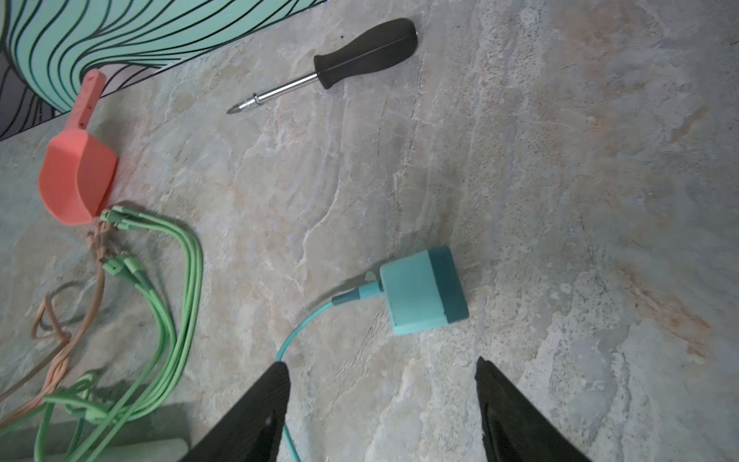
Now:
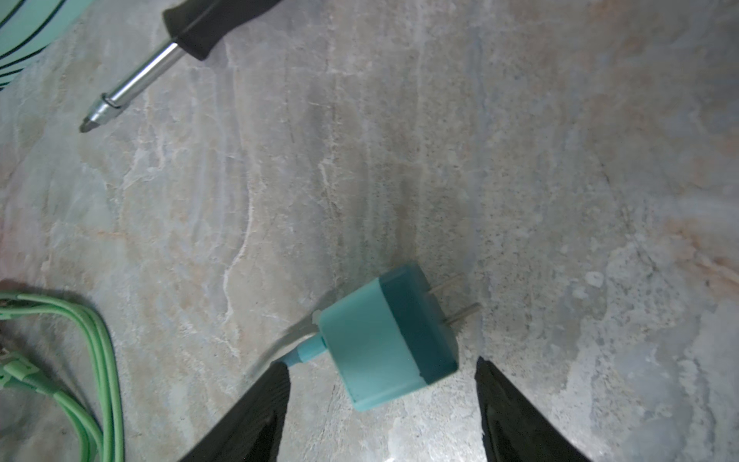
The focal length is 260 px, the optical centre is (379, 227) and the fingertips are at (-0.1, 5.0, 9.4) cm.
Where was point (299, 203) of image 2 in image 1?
[373, 196]
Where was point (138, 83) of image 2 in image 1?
[279, 92]
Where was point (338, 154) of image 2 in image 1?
[408, 171]
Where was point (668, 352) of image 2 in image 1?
[606, 345]
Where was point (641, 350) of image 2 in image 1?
[589, 341]
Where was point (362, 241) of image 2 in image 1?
[412, 231]
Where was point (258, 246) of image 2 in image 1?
[336, 219]
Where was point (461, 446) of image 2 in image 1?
[456, 387]
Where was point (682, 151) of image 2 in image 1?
[631, 220]
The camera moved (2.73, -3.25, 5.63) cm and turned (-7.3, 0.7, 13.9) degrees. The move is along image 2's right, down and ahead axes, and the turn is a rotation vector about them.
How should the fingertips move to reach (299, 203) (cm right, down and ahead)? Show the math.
Match in image 1: (373, 196)
Lens distortion: small
Corrected for the turn = (373, 196) rotated by (7.3, -0.7, -13.9) degrees = (358, 165)
Parallax in x = 358 - 299 = 59 px
Pixels from centre = 358 - 379 = -21 px
Depth = (focal length * move right - pixels from centre * move ahead) / parallax = (260 * 2.73 - (-21) * 5.63) / 59 = (709.8 - (-118.23)) / 59 = 828.03 / 59 = 14.0 cm
Right of the camera = (x - centre x) * depth / focal length = (299 - 379) * 14.0 / 260 = -4.3 cm
Down from the camera = (y - centre y) * depth / focal length = (203 - 227) * 14.0 / 260 = -1.3 cm
Offset = (right, down, depth) - fingertips = (-4.3, -1.3, 14.0) - (-0.1, 5.0, 9.4) = (-4.2, -6.3, 4.6) cm
Between the fingers? no
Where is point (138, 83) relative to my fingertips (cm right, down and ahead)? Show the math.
Match in image 1: (279, 92)
Lens distortion: small
Corrected for the turn = (279, 92) rotated by (7.3, -0.7, -13.9) degrees = (232, 78)
Parallax in x = 232 - 138 = 94 px
Pixels from centre = 232 - 379 = -147 px
Depth = (focal length * move right - pixels from centre * move ahead) / parallax = (260 * 2.73 - (-147) * 5.63) / 94 = (709.8 - (-827.61)) / 94 = 1537.41 / 94 = 16.4 cm
Right of the camera ~ -15.3 cm
Down from the camera ~ -8.5 cm
Offset = (right, down, depth) - fingertips = (-15.3, -8.5, 16.4) - (-0.1, 5.0, 9.4) = (-15.2, -13.5, 7.0) cm
Between the fingers? no
